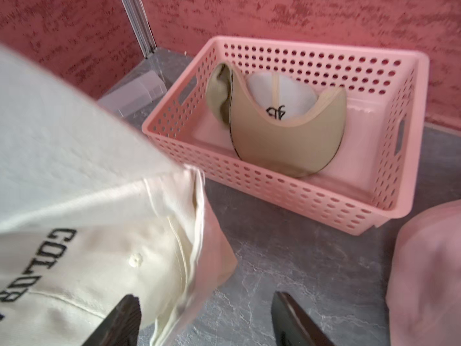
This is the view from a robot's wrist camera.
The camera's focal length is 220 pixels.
The pink cap lies roughly 224mm from the fingertips.
The pink perforated basket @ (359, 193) lies roughly 300mm from the fingertips.
